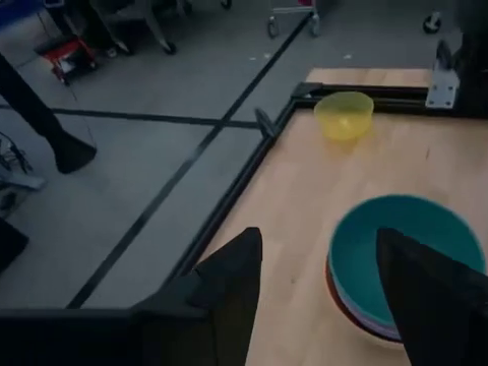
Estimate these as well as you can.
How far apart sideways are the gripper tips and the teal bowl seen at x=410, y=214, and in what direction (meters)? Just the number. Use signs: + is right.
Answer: 0.125
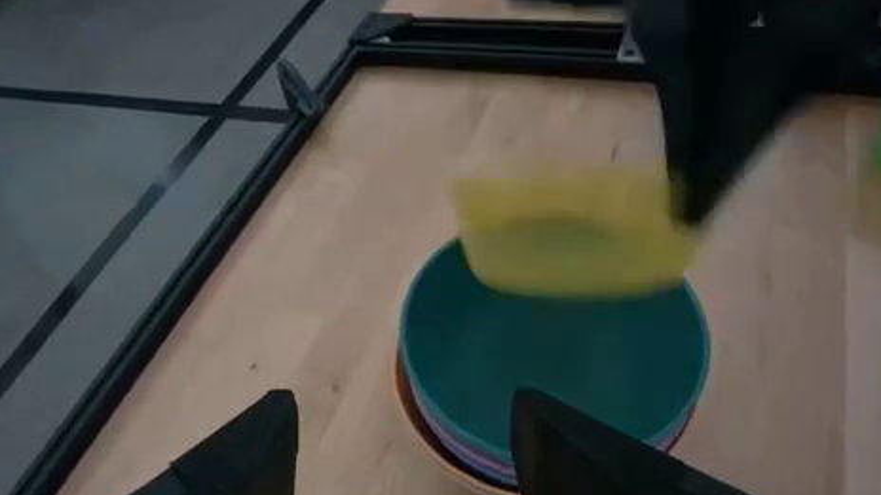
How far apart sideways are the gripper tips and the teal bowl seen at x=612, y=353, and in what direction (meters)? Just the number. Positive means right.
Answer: 0.135
